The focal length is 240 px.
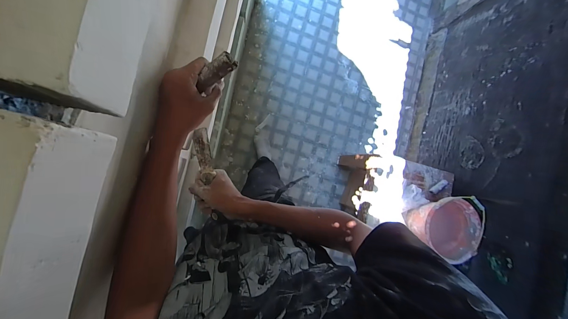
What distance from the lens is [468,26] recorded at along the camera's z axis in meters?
1.403

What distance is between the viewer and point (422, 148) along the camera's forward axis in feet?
5.094

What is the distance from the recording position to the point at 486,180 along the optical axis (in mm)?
1089

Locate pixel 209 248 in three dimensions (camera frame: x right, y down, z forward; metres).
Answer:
(-0.131, 0.158, 0.424)

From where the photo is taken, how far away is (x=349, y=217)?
464mm

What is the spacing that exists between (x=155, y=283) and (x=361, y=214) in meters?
1.044

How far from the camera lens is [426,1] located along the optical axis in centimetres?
171.1

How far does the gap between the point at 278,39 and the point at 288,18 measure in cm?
15.9

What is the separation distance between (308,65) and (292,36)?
0.694 feet

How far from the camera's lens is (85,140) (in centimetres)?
16.0

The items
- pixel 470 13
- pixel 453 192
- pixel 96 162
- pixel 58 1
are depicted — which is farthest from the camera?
pixel 470 13

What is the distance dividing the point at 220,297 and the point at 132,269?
0.122 m

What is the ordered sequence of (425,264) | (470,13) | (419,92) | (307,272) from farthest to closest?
(419,92) → (470,13) → (307,272) → (425,264)

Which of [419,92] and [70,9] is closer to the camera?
[70,9]

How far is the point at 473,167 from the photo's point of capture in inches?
46.00

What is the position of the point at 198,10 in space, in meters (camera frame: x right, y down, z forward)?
(-0.146, -0.256, 0.412)

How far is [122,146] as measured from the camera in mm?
303

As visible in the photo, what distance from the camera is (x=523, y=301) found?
84.1cm

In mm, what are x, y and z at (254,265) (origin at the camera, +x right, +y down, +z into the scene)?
(-44, 160, 363)

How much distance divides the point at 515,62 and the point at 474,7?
1.720 feet

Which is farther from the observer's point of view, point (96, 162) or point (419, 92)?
point (419, 92)

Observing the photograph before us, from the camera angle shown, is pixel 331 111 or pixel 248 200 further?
pixel 331 111

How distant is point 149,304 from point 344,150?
4.802 feet
